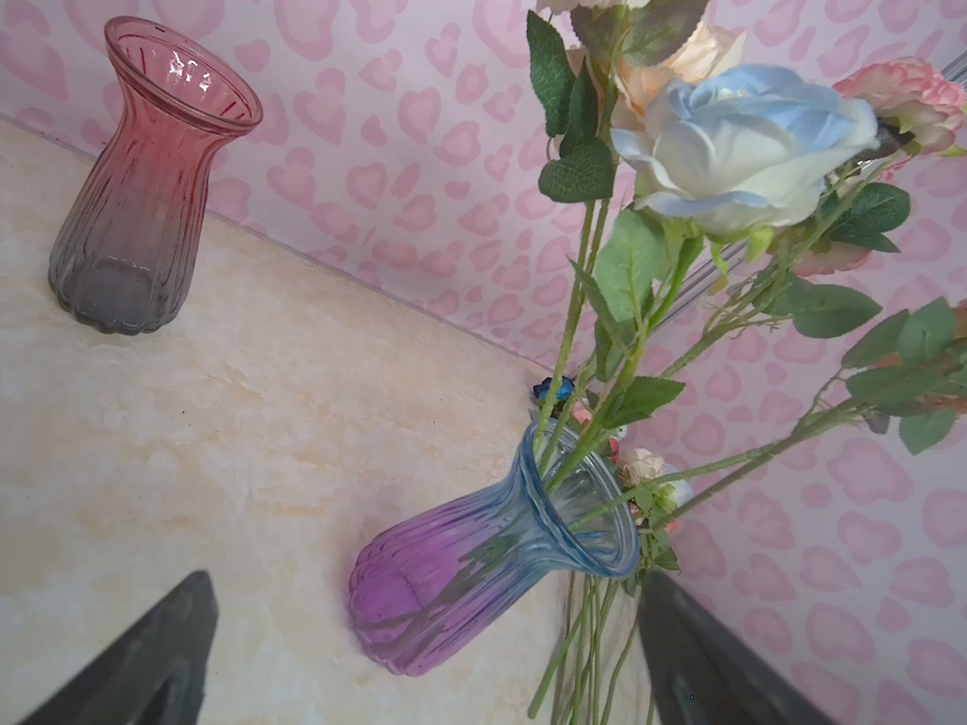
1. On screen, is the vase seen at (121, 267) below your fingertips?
No.
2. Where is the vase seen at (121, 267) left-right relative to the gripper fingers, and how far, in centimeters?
Roughly 23.5 cm to the left for the vase seen at (121, 267).
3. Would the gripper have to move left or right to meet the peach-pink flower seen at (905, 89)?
Right for the peach-pink flower seen at (905, 89).
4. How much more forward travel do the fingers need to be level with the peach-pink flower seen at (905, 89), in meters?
Around 0.258 m to go.
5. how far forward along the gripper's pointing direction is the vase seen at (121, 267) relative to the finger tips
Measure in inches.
11.2 in forward.
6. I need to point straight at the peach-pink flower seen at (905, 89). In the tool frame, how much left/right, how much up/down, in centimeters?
The sideways and vertical offset from the gripper's axis to the peach-pink flower seen at (905, 89) is 31.2 cm to the right and 9.3 cm up.
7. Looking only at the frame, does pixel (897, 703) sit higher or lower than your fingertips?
In the frame, pixel (897, 703) appears lower than the fingertips.
